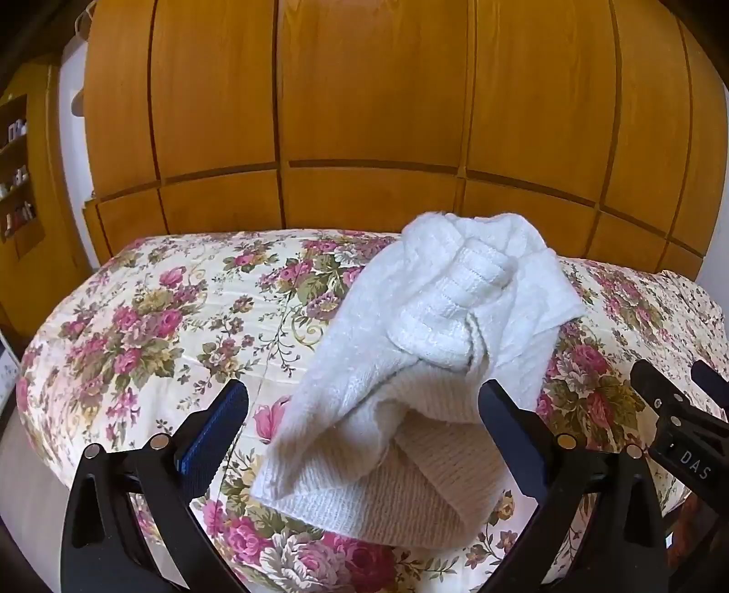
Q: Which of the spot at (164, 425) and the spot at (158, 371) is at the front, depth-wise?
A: That would be the spot at (164, 425).
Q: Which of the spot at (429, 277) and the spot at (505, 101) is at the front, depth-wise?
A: That would be the spot at (429, 277).
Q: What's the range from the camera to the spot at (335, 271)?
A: The depth is 43.6 cm.
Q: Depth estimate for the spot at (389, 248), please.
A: It's about 42.2 cm away.
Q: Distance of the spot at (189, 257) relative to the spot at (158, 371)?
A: Looks like 29.1 cm.
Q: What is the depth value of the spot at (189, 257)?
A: It's about 47.4 cm away.
